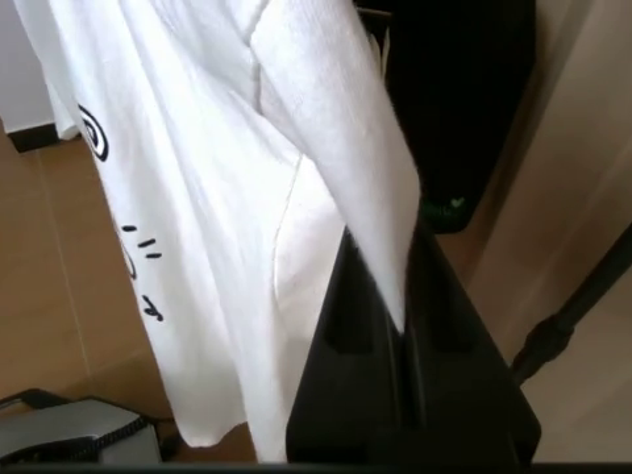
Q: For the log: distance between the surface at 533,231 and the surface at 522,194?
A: 0.2 ft.
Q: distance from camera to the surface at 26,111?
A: 5.5 ft.
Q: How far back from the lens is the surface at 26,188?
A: 5.3 ft.
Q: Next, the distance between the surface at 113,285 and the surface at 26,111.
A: 2.8 ft.
